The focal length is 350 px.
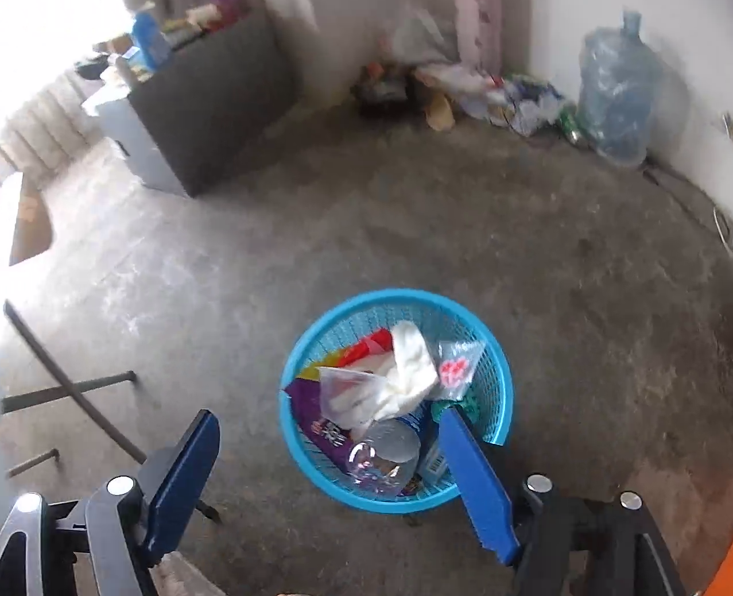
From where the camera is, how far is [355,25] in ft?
3.14

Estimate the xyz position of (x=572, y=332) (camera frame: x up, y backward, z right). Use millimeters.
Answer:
(-58, -598, 401)

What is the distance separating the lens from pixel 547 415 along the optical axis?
1.727 feet

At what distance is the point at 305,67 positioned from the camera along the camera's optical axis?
3.479 ft

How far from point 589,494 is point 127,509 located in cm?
64.6

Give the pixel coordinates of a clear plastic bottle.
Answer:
(386, 456)

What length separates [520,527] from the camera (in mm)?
64

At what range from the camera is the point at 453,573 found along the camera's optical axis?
415 millimetres

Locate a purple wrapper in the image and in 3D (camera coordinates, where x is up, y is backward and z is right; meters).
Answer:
(325, 433), at (-0.147, -0.362, -0.042)

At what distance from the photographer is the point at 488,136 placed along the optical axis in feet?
3.07

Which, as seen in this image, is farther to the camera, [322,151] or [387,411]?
[322,151]

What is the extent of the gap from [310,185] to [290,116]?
0.44 m

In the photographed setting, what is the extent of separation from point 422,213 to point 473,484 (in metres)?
0.76

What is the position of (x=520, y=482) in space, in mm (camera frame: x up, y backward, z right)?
(-46, -75, 41)

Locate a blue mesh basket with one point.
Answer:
(495, 399)

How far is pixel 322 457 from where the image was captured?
359mm

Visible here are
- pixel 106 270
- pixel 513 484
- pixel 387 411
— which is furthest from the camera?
pixel 106 270

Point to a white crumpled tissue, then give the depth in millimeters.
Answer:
(408, 373), 399 millimeters

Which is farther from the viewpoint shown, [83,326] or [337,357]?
[83,326]

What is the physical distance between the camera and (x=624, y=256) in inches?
26.35

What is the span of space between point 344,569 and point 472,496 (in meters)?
0.52
